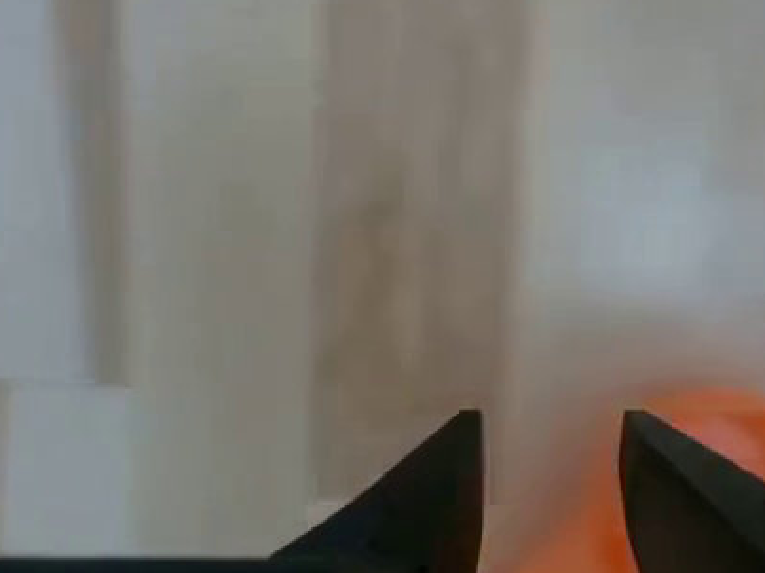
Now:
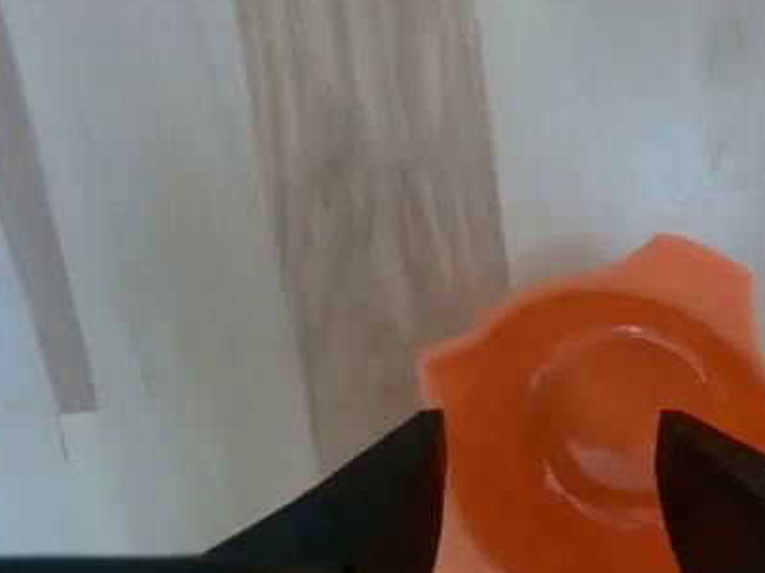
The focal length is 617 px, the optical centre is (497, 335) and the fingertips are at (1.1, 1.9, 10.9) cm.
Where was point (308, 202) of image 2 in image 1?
[350, 231]
